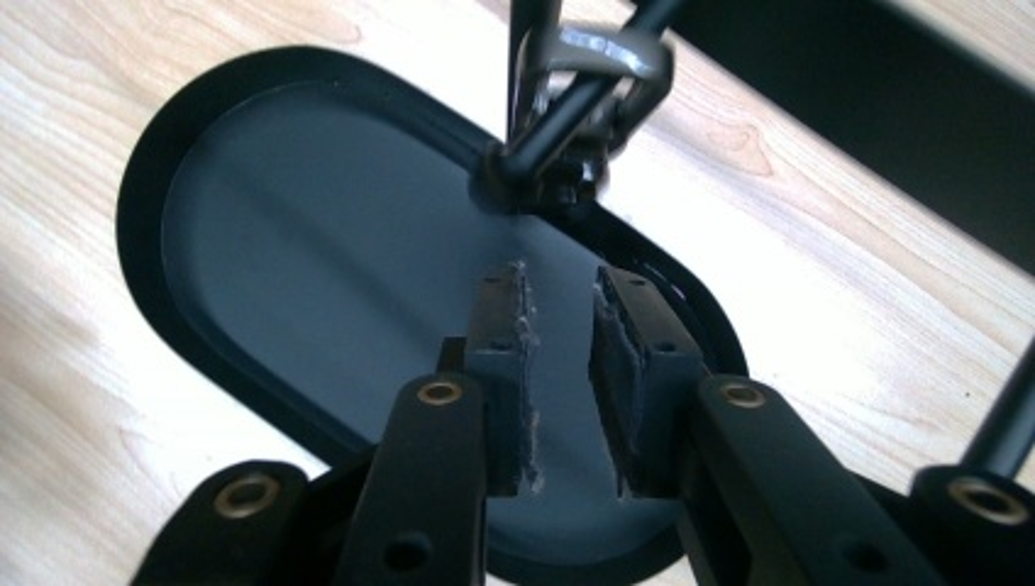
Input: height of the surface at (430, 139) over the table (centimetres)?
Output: 0.0 centimetres
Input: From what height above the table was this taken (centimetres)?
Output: 25.5 centimetres
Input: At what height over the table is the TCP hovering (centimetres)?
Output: 14.3 centimetres
